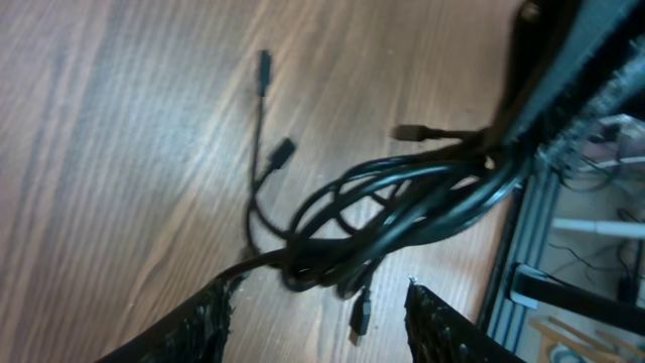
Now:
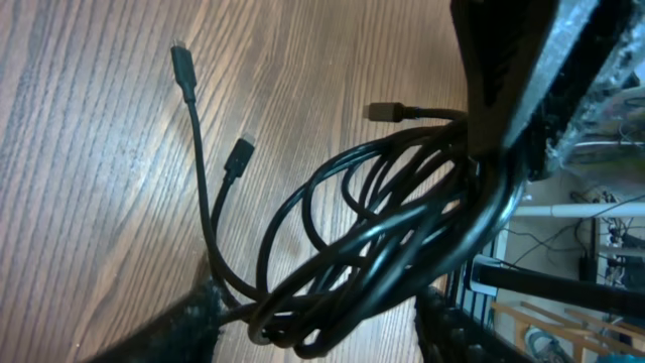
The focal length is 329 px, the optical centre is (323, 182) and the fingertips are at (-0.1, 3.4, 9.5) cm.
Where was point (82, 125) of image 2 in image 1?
[149, 97]
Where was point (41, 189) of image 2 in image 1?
[109, 155]
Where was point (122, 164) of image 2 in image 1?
[182, 139]
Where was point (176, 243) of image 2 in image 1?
[226, 220]
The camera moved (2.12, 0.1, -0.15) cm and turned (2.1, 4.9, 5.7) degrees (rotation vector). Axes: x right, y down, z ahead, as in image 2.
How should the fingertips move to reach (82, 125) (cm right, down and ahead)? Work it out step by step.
In image 1: (149, 97)
Lens distortion: small, but the shift is too small to rely on once the turn is undone
Depth ~ 26.1 cm
Right of the camera ~ -19.4 cm
Down from the camera ~ -4.5 cm
From the fingertips = (right, down, depth) - fingertips = (-19.4, -4.5, 26.1) - (-0.1, 3.4, 9.5) = (-19.3, -7.9, 16.6) cm
Would the fingertips close on that exact spot? no
